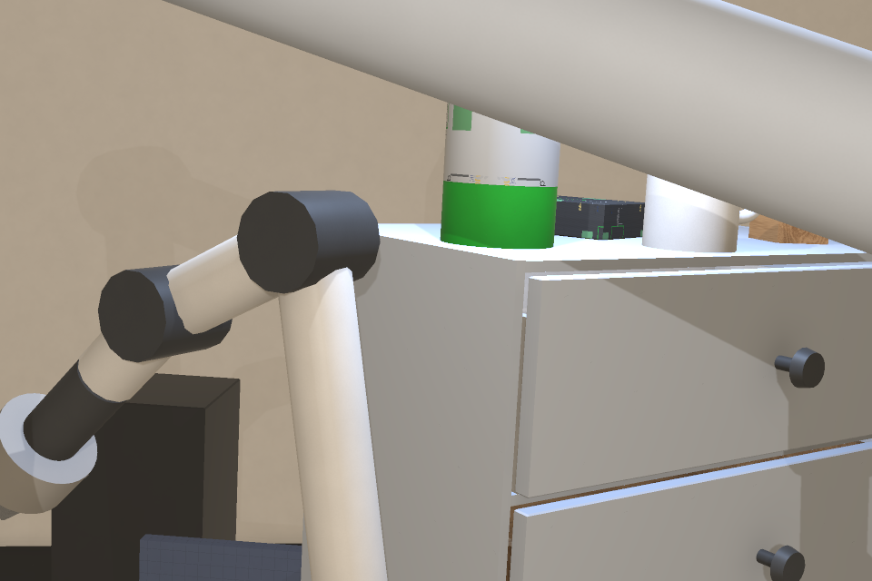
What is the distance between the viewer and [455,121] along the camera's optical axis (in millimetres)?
706

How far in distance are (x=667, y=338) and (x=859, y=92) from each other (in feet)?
1.20

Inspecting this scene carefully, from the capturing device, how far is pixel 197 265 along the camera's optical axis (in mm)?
653

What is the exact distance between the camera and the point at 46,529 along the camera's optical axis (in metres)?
3.60

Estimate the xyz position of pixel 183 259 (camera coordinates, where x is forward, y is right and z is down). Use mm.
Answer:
(3552, -816, -101)

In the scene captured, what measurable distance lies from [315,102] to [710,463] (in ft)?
9.74

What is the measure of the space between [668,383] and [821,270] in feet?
0.53

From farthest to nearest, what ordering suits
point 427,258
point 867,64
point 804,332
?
point 804,332, point 427,258, point 867,64

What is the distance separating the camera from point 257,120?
11.581 feet

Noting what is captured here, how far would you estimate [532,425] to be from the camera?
0.63 meters

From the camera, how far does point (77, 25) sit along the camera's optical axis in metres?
3.40

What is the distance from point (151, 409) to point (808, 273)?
228.8 centimetres

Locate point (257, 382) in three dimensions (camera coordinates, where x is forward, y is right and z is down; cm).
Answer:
(364.8, -59.1, 30.5)

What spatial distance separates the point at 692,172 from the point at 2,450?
544 millimetres

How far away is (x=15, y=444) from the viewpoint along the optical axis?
734mm

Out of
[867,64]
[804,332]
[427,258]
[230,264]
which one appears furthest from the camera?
[804,332]

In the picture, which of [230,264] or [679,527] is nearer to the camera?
[230,264]

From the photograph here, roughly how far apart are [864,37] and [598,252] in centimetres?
352.3

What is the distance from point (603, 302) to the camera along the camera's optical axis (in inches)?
25.69

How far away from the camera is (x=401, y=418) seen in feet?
2.39

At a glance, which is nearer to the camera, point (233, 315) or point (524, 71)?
point (524, 71)

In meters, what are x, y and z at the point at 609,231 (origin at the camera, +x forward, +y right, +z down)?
(0.813, 0.128, -0.043)

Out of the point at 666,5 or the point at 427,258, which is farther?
the point at 427,258
